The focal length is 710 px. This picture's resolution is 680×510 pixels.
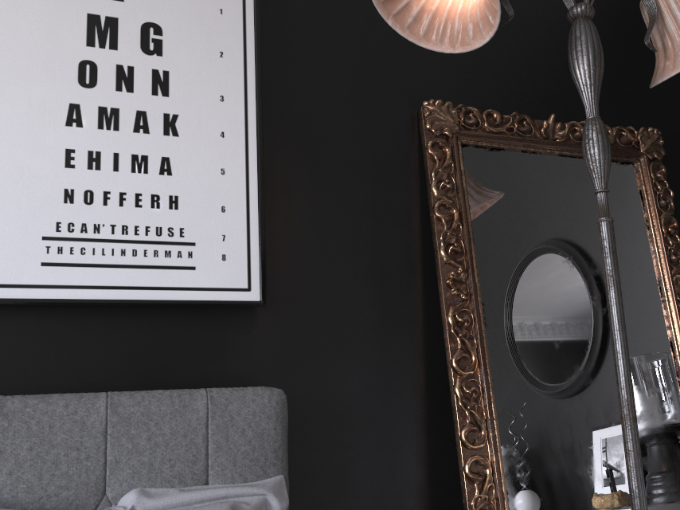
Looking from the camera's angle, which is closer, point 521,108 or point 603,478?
point 603,478

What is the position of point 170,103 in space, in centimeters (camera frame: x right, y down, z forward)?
(-46, -41, 196)

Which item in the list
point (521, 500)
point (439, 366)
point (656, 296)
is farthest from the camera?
point (656, 296)

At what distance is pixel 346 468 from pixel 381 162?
927 mm

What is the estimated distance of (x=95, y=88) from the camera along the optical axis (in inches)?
74.9

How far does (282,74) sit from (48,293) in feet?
3.06

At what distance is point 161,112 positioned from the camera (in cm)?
195

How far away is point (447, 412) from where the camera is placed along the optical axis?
2108mm

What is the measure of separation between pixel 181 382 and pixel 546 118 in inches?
60.6

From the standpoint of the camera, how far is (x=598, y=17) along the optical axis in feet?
8.79

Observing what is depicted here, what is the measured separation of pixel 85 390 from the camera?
1778 millimetres

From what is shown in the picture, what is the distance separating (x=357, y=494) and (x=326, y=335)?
0.45 m

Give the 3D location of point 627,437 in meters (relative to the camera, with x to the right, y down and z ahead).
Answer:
(0.62, 0.39, 1.51)

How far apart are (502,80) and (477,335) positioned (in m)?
0.94

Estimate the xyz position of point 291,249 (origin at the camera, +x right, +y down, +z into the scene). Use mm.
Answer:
(-141, -17, 2048)

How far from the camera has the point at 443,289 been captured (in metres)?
2.10

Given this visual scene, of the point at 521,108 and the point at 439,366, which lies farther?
the point at 521,108

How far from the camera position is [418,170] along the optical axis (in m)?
2.25

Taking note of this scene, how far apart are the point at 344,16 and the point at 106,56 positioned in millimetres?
768

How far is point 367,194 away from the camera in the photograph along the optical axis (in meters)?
2.17

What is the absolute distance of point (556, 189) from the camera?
7.79 feet

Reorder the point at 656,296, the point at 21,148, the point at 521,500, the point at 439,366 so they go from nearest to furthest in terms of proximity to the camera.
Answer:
the point at 21,148, the point at 521,500, the point at 439,366, the point at 656,296

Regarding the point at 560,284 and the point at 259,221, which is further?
the point at 560,284
